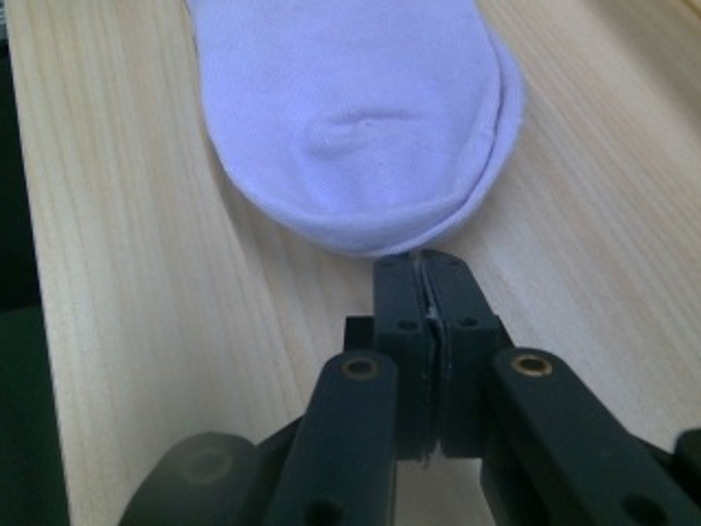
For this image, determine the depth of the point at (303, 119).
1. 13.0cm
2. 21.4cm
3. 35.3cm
1
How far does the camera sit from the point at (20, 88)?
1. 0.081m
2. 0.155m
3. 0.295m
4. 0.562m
2
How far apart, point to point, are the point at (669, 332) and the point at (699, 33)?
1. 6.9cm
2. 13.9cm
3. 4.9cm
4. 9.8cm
4
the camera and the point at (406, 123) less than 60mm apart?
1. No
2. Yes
1
